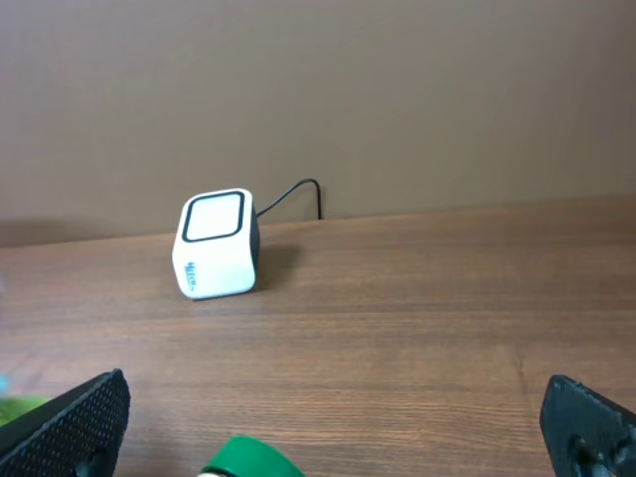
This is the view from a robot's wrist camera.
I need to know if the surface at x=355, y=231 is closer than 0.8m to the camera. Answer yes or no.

yes

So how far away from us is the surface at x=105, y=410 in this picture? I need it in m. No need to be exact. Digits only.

0.09

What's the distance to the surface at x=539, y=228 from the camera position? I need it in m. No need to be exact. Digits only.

0.51

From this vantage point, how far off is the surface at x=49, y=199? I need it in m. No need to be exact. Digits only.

0.72

